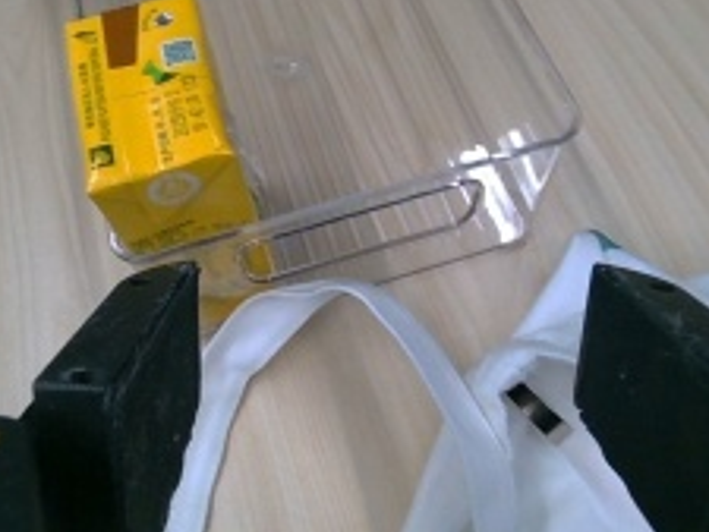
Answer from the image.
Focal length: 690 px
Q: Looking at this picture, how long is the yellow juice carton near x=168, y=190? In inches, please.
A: 2.8 inches
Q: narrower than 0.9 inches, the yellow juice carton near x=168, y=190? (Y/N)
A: N
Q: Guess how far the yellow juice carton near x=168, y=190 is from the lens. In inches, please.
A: 7.4 inches
